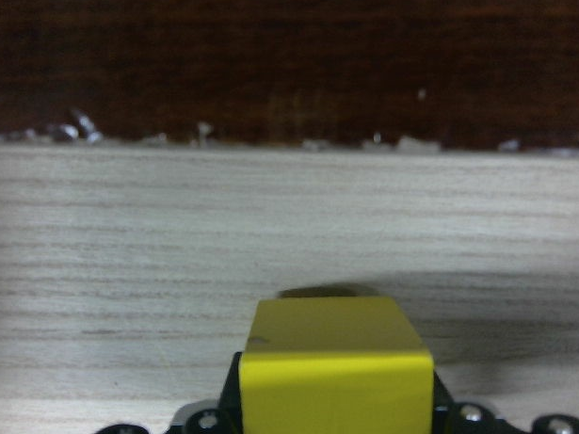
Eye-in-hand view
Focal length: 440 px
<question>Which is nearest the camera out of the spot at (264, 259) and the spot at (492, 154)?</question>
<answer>the spot at (492, 154)</answer>
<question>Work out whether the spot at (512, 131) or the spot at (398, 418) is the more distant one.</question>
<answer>the spot at (398, 418)</answer>
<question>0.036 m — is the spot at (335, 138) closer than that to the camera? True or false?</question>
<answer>false</answer>
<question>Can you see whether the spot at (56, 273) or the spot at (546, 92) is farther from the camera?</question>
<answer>the spot at (56, 273)</answer>
